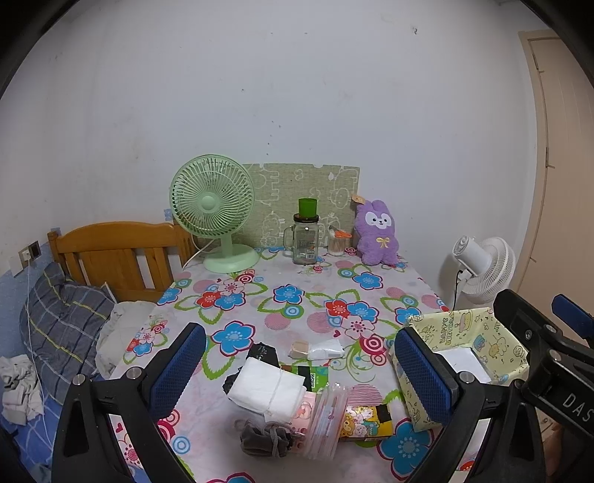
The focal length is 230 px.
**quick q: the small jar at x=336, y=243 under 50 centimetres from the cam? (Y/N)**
N.

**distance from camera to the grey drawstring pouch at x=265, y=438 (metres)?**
0.189 metres.

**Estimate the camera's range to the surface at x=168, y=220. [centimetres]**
71.6 centimetres.

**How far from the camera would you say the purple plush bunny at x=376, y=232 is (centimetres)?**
66.9 centimetres.

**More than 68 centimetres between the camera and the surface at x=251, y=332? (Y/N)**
N.

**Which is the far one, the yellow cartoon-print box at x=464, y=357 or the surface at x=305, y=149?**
The surface at x=305, y=149.

